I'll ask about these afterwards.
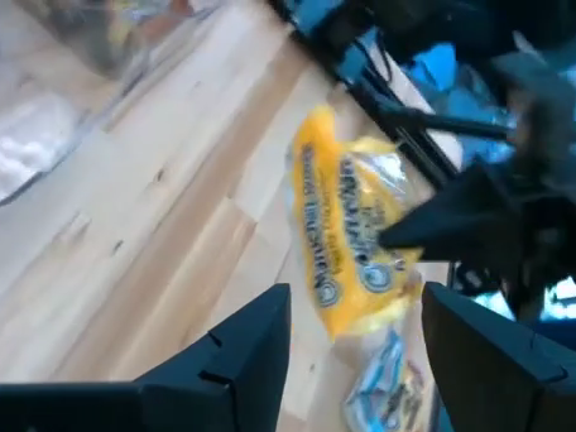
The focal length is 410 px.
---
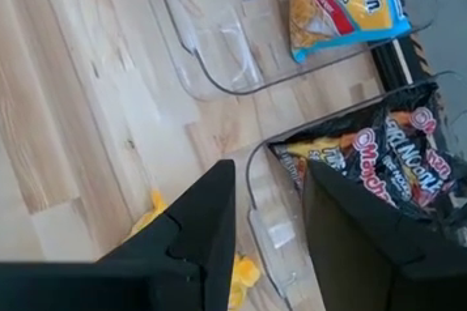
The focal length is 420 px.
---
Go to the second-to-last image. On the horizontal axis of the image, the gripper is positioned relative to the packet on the left.
